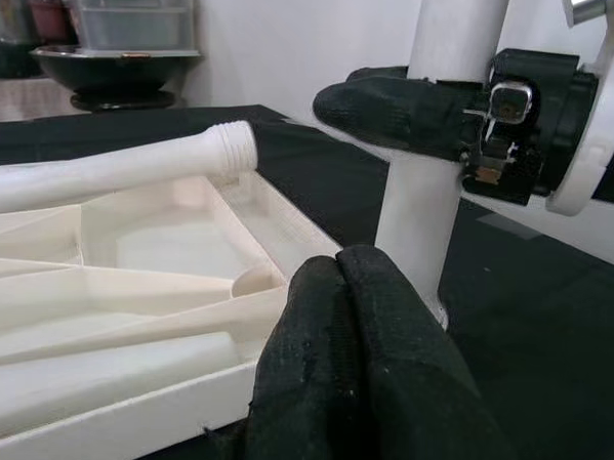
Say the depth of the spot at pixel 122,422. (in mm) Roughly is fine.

173

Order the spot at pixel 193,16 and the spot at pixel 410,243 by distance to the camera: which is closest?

spot at pixel 410,243

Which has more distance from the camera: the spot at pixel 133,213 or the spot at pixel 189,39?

spot at pixel 189,39

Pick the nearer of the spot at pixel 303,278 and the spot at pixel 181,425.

spot at pixel 303,278

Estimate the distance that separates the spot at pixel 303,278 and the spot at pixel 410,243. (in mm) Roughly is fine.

151

